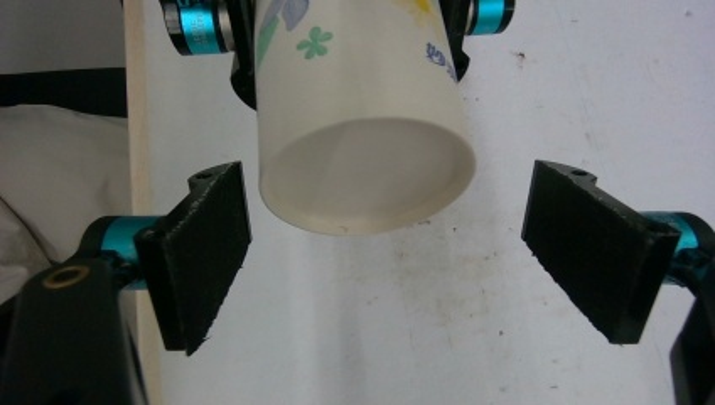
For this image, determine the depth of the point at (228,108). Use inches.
9.3in.

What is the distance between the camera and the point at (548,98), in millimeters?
262mm.

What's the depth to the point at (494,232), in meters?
0.236m.

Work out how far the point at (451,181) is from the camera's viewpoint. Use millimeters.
100mm.

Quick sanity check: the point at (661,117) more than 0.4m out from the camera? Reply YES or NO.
NO.

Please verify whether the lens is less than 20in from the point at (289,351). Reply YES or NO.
YES.

